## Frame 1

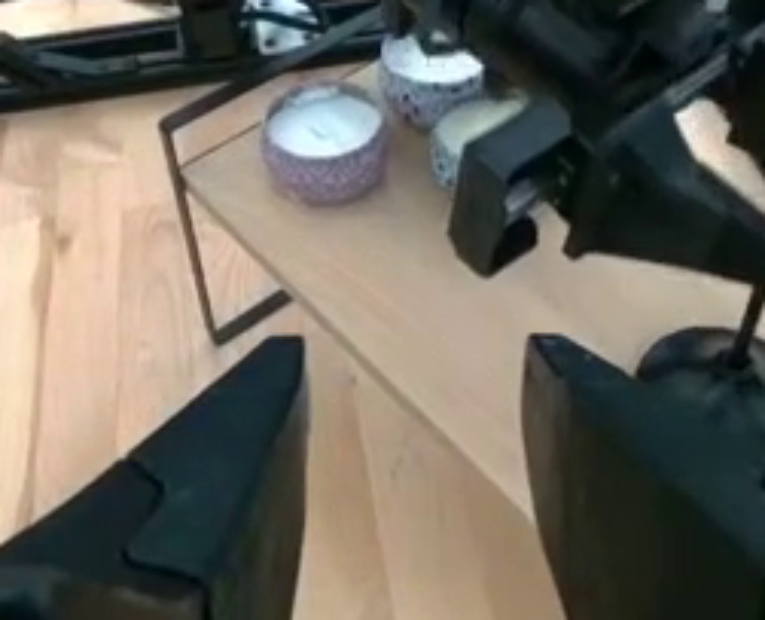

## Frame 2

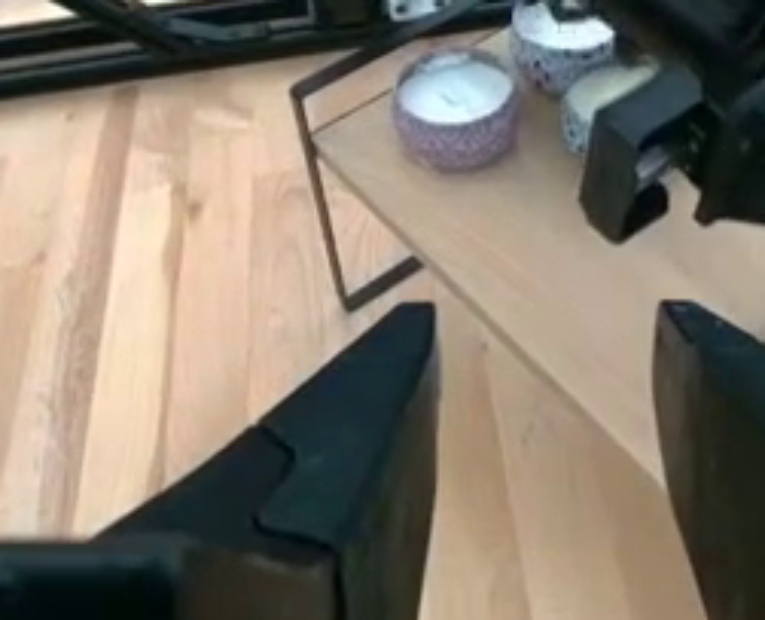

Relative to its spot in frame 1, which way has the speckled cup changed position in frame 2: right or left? right
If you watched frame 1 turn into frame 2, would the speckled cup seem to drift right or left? right
